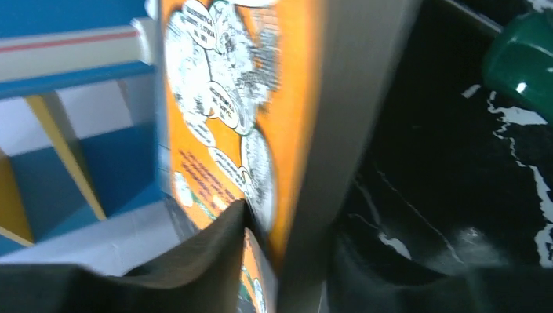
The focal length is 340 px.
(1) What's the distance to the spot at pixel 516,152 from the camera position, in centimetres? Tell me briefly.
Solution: I'd say 9.6 centimetres.
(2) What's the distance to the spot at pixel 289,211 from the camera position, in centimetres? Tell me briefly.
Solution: I'd say 10.8 centimetres.
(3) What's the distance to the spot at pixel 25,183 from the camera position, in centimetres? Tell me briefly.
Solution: I'd say 70.6 centimetres.
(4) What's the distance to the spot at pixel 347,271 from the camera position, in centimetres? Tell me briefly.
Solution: I'd say 8.0 centimetres.
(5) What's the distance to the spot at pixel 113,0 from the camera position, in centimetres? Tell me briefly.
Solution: I'd say 35.2 centimetres.
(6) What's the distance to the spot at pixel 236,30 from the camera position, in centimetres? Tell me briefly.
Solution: I'd say 11.0 centimetres.
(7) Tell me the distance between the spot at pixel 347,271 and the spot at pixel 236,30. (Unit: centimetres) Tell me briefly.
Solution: Somewhere around 8.0 centimetres.
